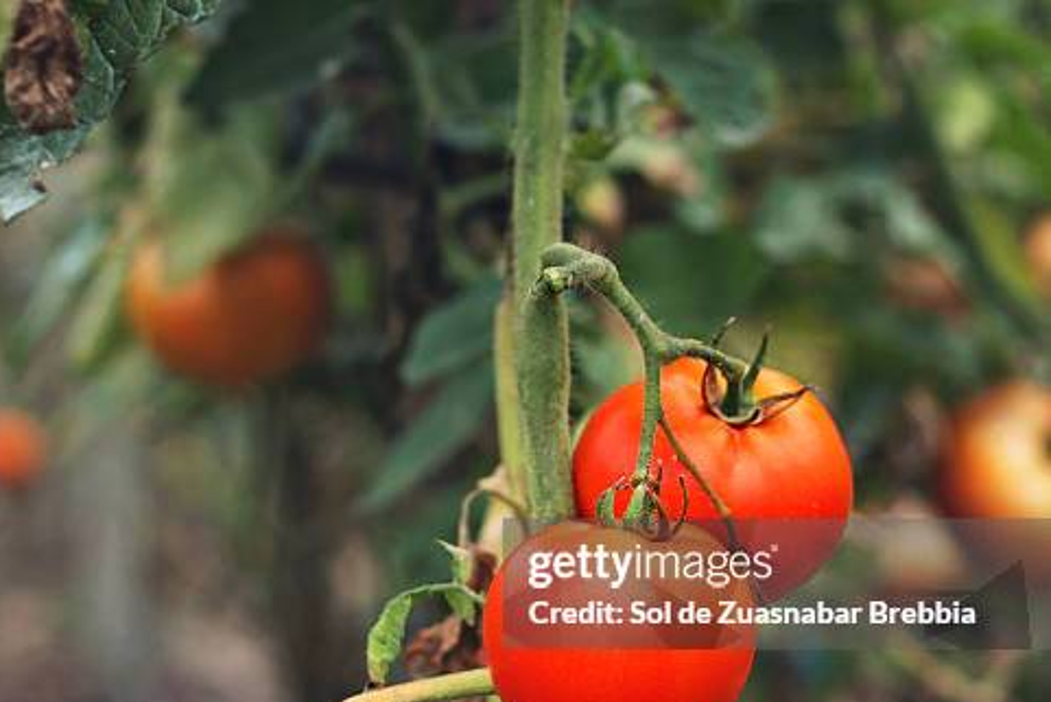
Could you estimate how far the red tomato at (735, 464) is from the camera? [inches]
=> The depth is 21.8 in.
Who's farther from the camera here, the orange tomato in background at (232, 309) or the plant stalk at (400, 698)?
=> I think the orange tomato in background.
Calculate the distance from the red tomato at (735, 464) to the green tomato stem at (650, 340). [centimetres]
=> Straight line: 3.8 cm.
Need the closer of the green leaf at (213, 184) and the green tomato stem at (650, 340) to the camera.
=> The green tomato stem is closer.
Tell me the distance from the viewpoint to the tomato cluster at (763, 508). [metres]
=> It's roughly 0.554 m from the lens.
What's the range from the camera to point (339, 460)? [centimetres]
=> Around 132.0 cm.
